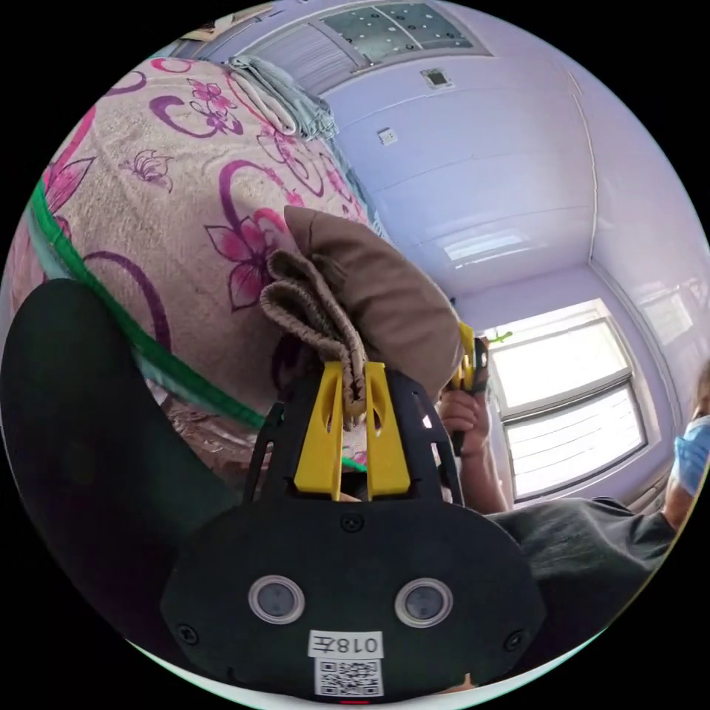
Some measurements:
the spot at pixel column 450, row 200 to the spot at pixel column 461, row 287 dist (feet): 3.2
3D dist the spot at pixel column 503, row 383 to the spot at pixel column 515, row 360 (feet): 0.9
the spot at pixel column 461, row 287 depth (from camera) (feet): 6.8
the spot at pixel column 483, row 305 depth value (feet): 6.5
